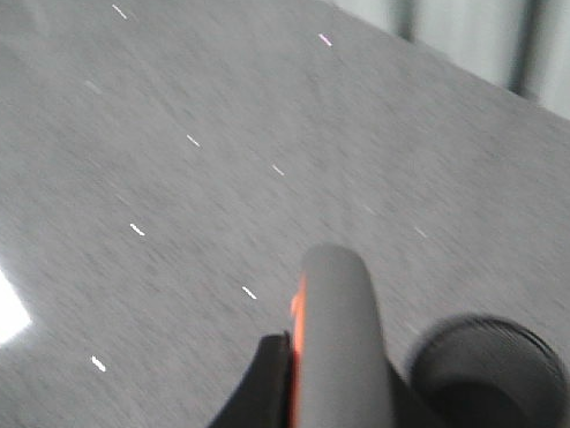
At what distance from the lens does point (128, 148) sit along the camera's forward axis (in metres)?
0.615

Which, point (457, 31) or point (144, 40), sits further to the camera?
point (144, 40)

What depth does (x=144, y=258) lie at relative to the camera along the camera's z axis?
522mm

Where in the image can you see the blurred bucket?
(488, 389)

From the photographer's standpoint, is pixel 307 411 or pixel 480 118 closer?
pixel 307 411

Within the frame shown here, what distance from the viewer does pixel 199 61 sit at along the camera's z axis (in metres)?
0.694

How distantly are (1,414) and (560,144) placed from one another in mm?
531

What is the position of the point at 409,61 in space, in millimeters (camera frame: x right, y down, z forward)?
(141, -172, 637)

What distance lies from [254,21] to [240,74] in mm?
107

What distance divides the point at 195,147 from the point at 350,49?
0.221 meters

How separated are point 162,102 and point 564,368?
19.27 inches

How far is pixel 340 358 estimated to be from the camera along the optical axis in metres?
0.083

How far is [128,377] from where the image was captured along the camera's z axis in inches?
17.70

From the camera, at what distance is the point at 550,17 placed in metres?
0.513

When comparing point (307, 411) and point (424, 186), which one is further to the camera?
point (424, 186)

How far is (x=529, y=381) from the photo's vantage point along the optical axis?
337 mm

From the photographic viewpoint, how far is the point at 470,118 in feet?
1.860

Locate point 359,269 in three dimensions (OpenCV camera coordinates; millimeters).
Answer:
(14, 10, 103)
